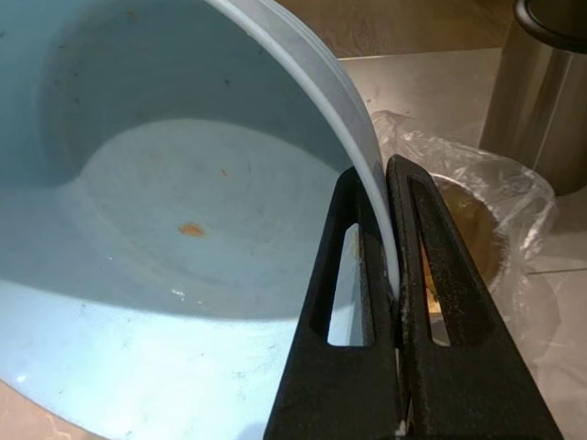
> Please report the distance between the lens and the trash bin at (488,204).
~56.6 cm
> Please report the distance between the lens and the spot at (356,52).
~125.9 cm
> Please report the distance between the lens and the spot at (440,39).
~126.5 cm
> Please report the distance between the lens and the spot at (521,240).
~54.4 cm
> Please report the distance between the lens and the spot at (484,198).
~57.1 cm
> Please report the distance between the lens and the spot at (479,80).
~115.0 cm
